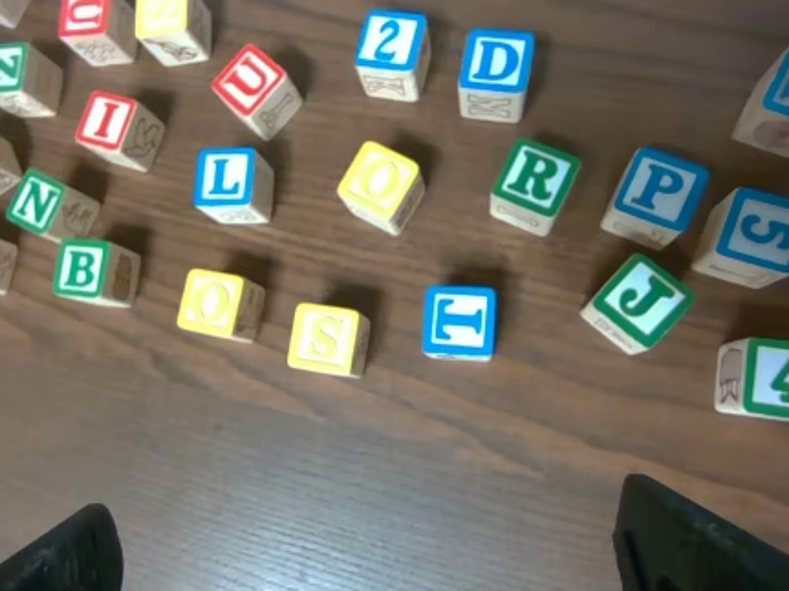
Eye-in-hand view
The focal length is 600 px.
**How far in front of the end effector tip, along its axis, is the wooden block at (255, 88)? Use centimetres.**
24.7 cm.

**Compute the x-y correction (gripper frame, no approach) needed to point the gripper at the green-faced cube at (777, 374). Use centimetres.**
Right by 16.6 cm and down by 4.1 cm.

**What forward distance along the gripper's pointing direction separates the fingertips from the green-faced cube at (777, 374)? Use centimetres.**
13.1 cm.

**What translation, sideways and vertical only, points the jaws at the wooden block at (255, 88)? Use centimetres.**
Left by 4.9 cm and up by 5.6 cm.

